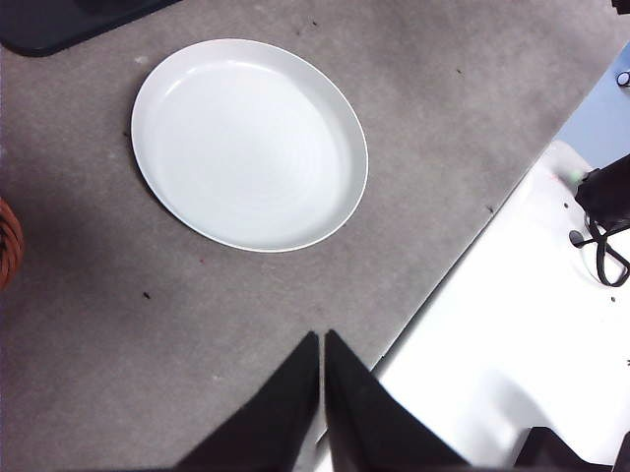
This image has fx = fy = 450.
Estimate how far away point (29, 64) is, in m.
0.32
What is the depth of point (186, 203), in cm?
32.6
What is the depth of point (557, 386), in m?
0.40
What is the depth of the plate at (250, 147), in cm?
34.2
